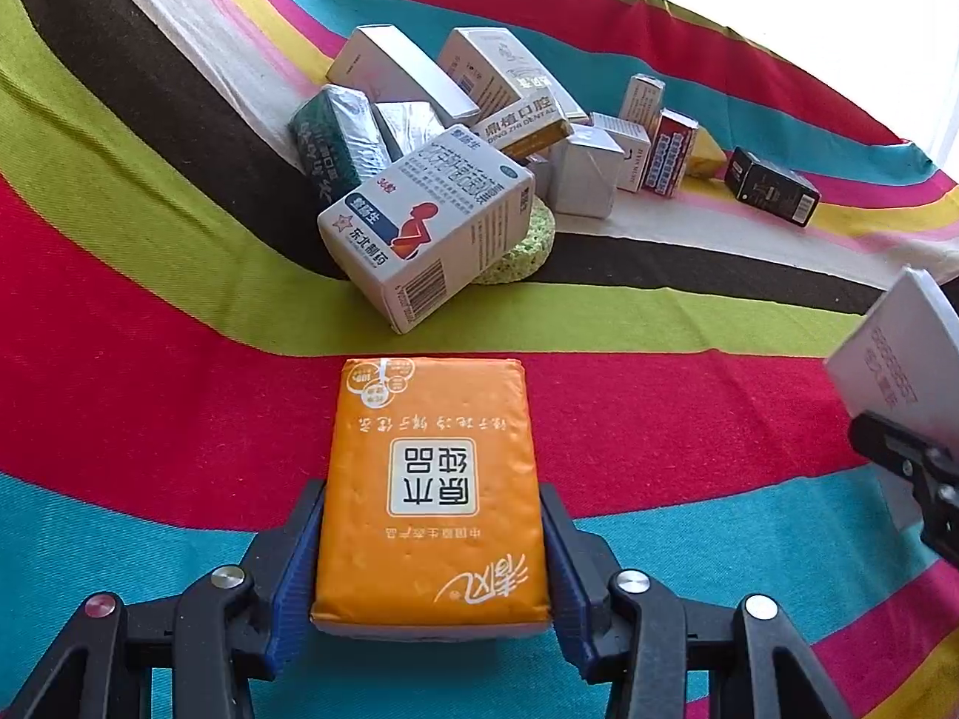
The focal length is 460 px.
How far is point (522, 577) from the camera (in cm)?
8.8
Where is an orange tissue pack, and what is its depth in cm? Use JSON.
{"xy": [430, 516], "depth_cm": 9.6}
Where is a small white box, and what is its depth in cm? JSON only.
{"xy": [377, 62], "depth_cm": 21.1}
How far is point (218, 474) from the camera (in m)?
0.125
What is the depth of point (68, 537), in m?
0.090
